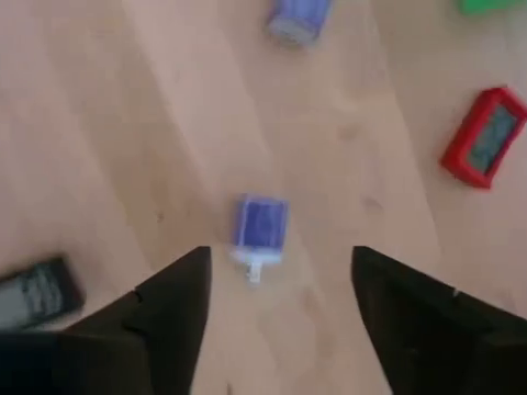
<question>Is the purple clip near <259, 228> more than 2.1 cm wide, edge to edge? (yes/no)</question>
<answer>yes</answer>
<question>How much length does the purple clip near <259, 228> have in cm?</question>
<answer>5.4 cm</answer>
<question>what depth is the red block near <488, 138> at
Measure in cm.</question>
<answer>24.9 cm</answer>
